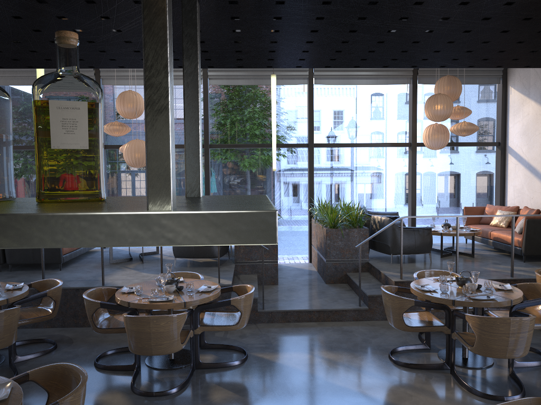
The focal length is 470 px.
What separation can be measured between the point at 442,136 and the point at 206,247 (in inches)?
179

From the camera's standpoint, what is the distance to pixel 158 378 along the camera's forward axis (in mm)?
4548

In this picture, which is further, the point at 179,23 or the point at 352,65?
the point at 352,65

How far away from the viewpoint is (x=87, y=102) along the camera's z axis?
731mm

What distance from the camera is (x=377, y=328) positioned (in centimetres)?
594

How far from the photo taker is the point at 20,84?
902cm

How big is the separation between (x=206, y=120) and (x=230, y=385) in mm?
5879

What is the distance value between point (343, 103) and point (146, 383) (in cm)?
2367

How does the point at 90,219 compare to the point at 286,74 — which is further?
the point at 286,74

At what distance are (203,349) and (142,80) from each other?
19.1 feet

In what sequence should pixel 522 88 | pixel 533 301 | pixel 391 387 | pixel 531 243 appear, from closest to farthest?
pixel 391 387 → pixel 533 301 → pixel 531 243 → pixel 522 88

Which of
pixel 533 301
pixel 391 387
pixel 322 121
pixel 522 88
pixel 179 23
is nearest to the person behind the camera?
pixel 179 23

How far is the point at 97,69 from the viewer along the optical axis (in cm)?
903

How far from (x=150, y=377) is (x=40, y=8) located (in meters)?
4.29

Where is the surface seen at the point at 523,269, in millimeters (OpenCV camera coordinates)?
(3718, 983, 6890)

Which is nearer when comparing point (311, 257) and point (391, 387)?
point (391, 387)

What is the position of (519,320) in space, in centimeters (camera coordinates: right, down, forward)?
(207, 99, 391)

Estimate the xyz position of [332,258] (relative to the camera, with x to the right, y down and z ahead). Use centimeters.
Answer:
(100, 90, 758)

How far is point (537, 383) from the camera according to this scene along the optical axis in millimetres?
4377

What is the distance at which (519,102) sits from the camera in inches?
352

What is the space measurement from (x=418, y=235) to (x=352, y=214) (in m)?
1.10

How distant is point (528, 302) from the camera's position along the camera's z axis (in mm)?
4676

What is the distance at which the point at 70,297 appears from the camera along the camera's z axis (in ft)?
20.0
